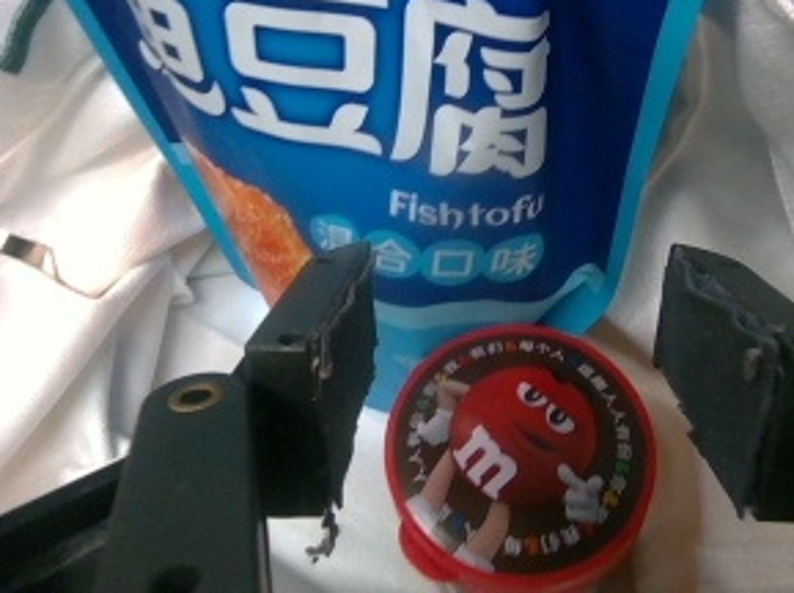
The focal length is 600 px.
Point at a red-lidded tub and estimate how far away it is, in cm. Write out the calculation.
Pixel: (520, 457)
Opposite edges: (388, 458), (655, 458)
Size in the image = 655 - 388 = 267 px
Physical size ≈ 6.2 cm
Distance = focal length × physical size / size in the image = 600 × 6.2 / 267 = 13.9 cm
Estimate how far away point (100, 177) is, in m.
0.23
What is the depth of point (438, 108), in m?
0.12
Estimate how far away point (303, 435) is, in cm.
7.4
